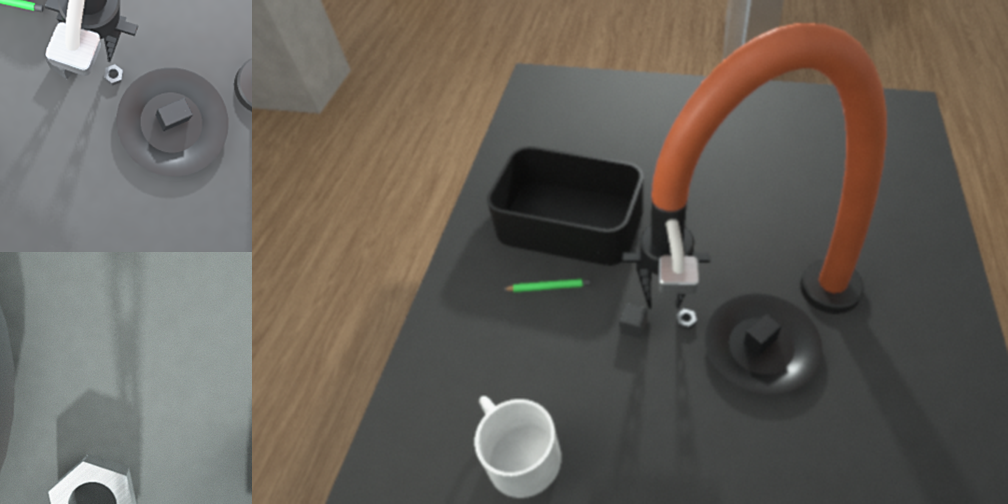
Question: How far is pixel (167, 326) away from pixel (105, 421), in cm? Digits only.
Answer: 4.0

Question: Report the depth value at pixel (101, 503). [cm] Digits only.
Answer: 16.9

Question: I'd like the distance from the camera to pixel (99, 382). [cm] Digits only.
Answer: 16.8

Question: Give the depth of pixel (75, 346) relative to the camera. [cm] Digits only.
Answer: 16.8

Question: Find the distance between pixel (243, 267) and the camera. [cm] Digits only.
Answer: 16.3

Question: Based on this photo, what's the distance between pixel (101, 503) and pixel (99, 382), in cm? Digits only.
Answer: 4.3

